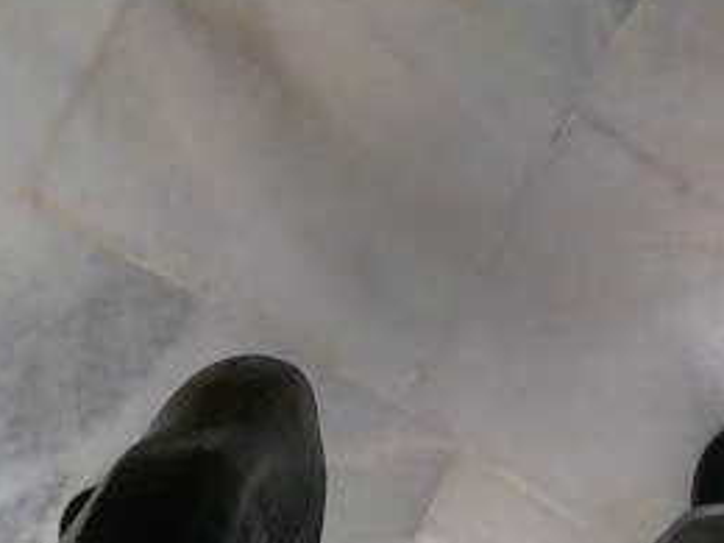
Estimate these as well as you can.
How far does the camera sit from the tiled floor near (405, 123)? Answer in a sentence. The camera sees the tiled floor near (405, 123) at a depth of 65.2 centimeters.
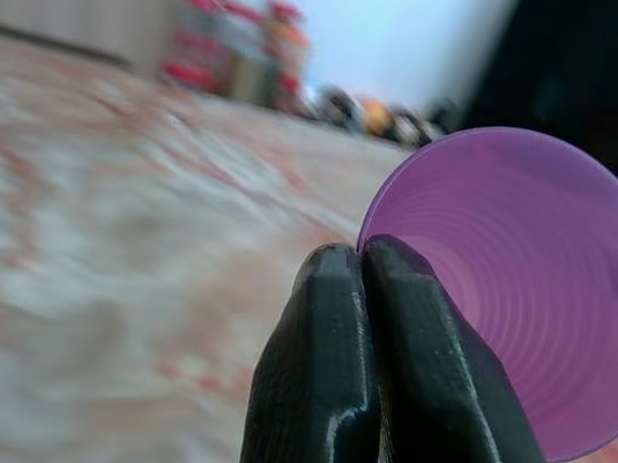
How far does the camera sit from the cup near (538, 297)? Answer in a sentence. The camera sees the cup near (538, 297) at a depth of 13.2 centimeters.
